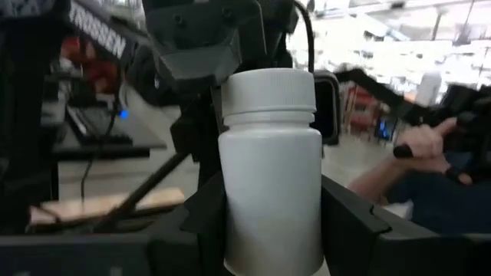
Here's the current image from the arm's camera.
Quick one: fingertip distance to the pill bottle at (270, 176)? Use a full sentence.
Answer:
The Euclidean distance from the gripper fingertips to the pill bottle at (270, 176) is 0.03 m.
